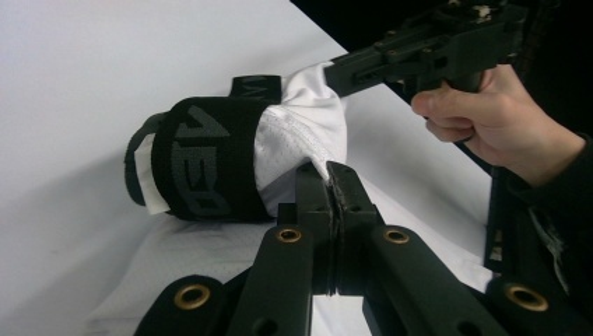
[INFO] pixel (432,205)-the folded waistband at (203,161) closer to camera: The folded waistband at (203,161).
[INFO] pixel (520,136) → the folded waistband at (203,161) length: 23.5 centimetres.
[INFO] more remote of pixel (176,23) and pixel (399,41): Pixel (176,23).
